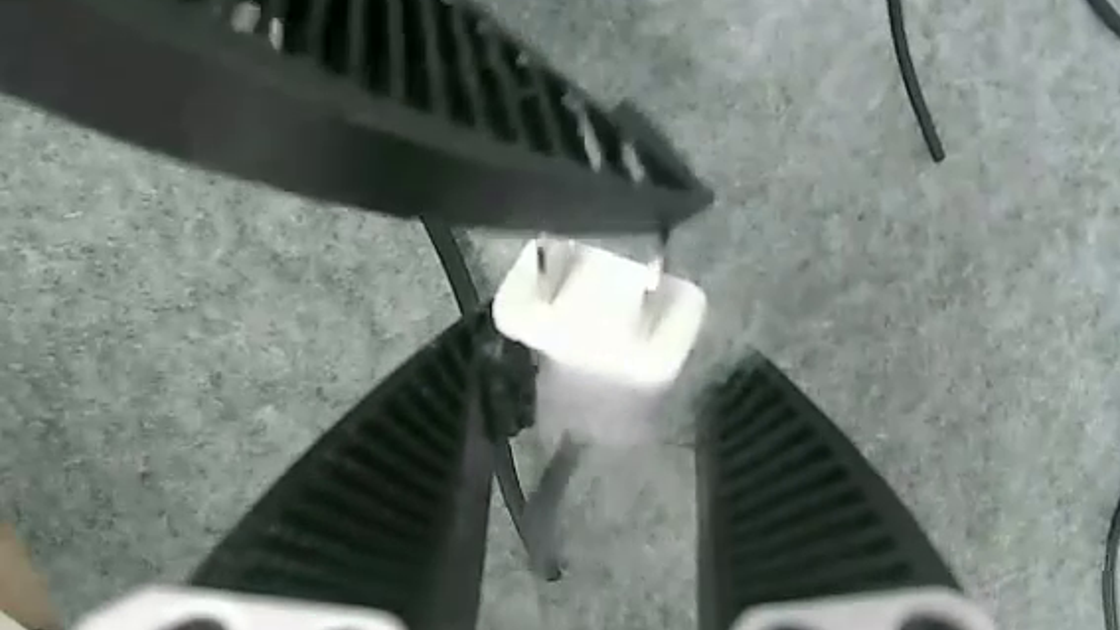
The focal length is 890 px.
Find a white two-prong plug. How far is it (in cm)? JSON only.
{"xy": [613, 324], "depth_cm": 11.1}
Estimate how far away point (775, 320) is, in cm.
25.0
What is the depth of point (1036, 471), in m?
0.29
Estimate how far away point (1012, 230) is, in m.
0.26
